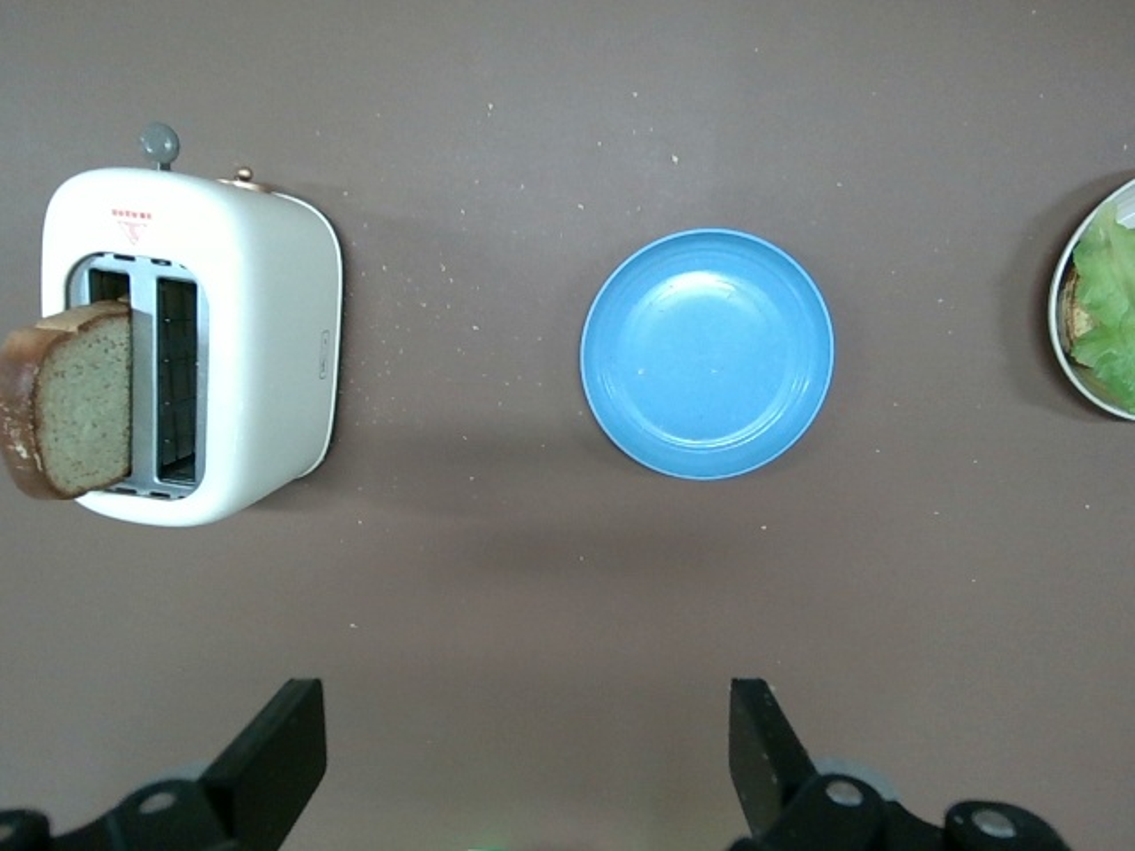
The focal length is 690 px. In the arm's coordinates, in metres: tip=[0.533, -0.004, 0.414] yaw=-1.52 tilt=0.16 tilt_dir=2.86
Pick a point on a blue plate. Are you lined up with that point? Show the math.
Blue plate: at (706, 353)
Where the gripper would land: (585, 393)
Gap right in the picture ≈ 0.099 m
Gap up in the picture ≈ 0.028 m
Picture right, in the arm's axes = (cos(yaw), sin(yaw)) = (cos(-1.52), sin(-1.52)) = (0.051, -0.999)
Picture up, in the arm's axes = (-sin(yaw), cos(yaw)) = (0.999, 0.051)
Move = gap right · picture right + gap up · picture up = 0.099 · (0.051, -0.999) + 0.028 · (0.999, 0.051) = (0.033, -0.097) m
Target = tip + move = (0.533, -0.004) + (0.033, -0.097) = (0.566, -0.101) m
Distance to move = √(0.033² + (-0.097)²) = 0.102 m
Lined up (within 0.02 m)? 0.102 ≥ 0.02, so no
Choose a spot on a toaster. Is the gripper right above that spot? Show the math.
Toaster: at (226, 266)
Where the gripper would land: (585, 393)
Gap right in the picture ≈ -0.208 m
Gap up in the picture ≈ 0.103 m
Picture right, in the arm's axes = (cos(yaw), sin(yaw)) = (cos(-1.52), sin(-1.52)) = (0.051, -0.999)
Picture up, in the arm's axes = (-sin(yaw), cos(yaw)) = (0.999, 0.051)
Move = gap right · picture right + gap up · picture up = -0.208 · (0.051, -0.999) + 0.103 · (0.999, 0.051) = (0.092, 0.213) m
Target = tip + move = (0.533, -0.004) + (0.092, 0.213) = (0.625, 0.209) m
Distance to move = √(0.092² + 0.213²) = 0.232 m
Lined up (within 0.02 m)? 0.232 ≥ 0.02, so no
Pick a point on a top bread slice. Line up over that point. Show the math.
Top bread slice: at (64, 367)
Where the gripper would land: (585, 393)
Gap right in the picture ≈ -0.275 m
Gap up in the picture ≈ 0.051 m
Picture right, in the arm's axes = (cos(yaw), sin(yaw)) = (cos(-1.52), sin(-1.52)) = (0.051, -0.999)
Picture up, in the arm's axes = (-sin(yaw), cos(yaw)) = (0.999, 0.051)
Move = gap right · picture right + gap up · picture up = -0.275 · (0.051, -0.999) + 0.051 · (0.999, 0.051) = (0.037, 0.277) m
Target = tip + move = (0.533, -0.004) + (0.037, 0.277) = (0.570, 0.273) m
Distance to move = √(0.037² + 0.277²) = 0.279 m
Lined up before the move (within 0.02 m)? 0.279 ≥ 0.02, so no
